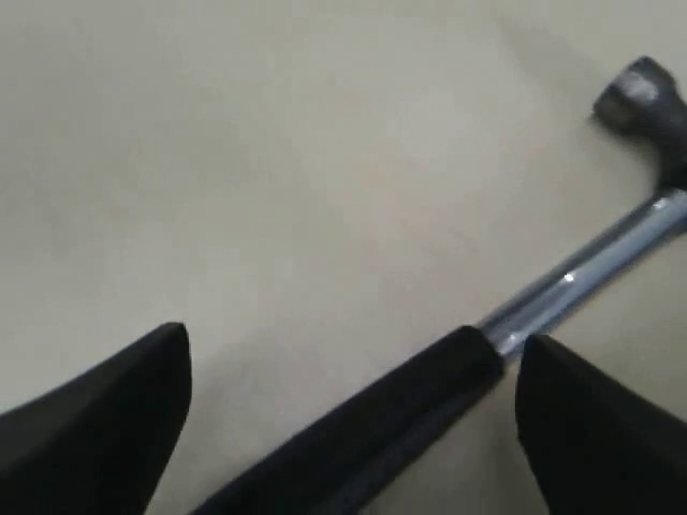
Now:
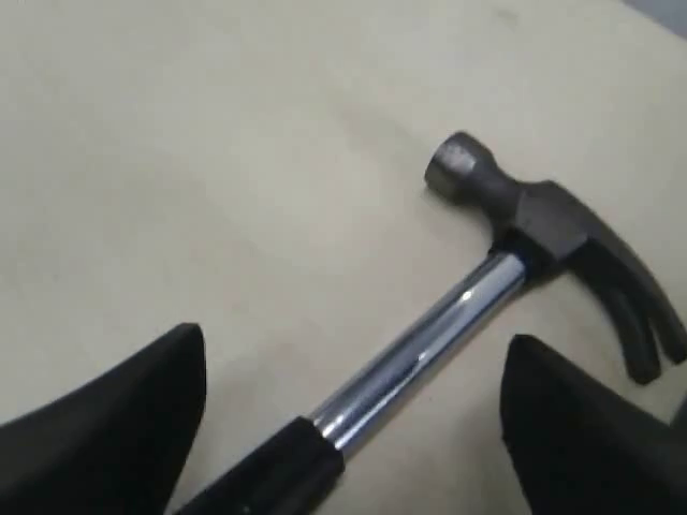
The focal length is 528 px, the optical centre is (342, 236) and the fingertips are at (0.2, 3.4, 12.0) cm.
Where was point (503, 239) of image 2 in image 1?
[677, 176]
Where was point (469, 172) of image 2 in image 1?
[650, 103]
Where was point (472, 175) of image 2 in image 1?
[653, 106]
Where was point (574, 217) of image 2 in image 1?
out of view
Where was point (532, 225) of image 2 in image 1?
out of view
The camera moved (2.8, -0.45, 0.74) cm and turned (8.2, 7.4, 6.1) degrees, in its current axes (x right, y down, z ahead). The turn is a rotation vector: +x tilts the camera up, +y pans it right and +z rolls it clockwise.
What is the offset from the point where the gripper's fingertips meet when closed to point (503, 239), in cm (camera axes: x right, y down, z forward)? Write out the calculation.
Match in image 1: (677, 176)
Lens distortion: small
Without the rotation = (677, 176) rotated by (-8.2, -7.4, -6.1) degrees = (582, 224)
Disparity in x = 582 - 503 = 79 px
Pixels from centre = 582 - 342 = 240 px
Depth = (focal length × move right - pixels from centre × move ahead) / disparity = (528 × 2.8 - 240 × 0.74) / 79 = (1478.4 - 177.6) / 79 = 1300.8 / 79 = 16.5 cm
Right of the camera = (x - centre x) × depth / focal length = (503 - 342) × 16.5 / 528 = 5.0 cm
Down from the camera = (y - centre y) × depth / focal length = (239 - 236) × 16.5 / 528 = 0.1 cm
Offset = (right, down, depth) - fingertips = (5.0, 0.1, 16.5) - (0.2, 3.4, 12.0) = (4.8, -3.3, 4.5) cm
Between the fingers? no
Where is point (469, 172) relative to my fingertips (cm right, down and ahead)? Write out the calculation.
Match in image 1: (650, 103)
Lens distortion: small
Without the rotation = (650, 103) rotated by (-8.2, -7.4, -6.1) degrees = (547, 161)
Disparity in x = 547 - 469 = 78 px
Pixels from centre = 547 - 342 = 205 px
Depth = (focal length × move right - pixels from centre × move ahead) / disparity = (528 × 2.8 - 205 × 0.74) / 78 = (1478.4 - 151.7) / 78 = 1326.7 / 78 = 17.0 cm
Right of the camera = (x - centre x) × depth / focal length = (469 - 342) × 17.0 / 528 = 4.1 cm
Down from the camera = (y - centre y) × depth / focal length = (172 - 236) × 17.0 / 528 = -2.1 cm
Offset = (right, down, depth) - fingertips = (4.1, -2.1, 17.0) - (0.2, 3.4, 12.0) = (3.9, -5.5, 5.0) cm
Between the fingers? no
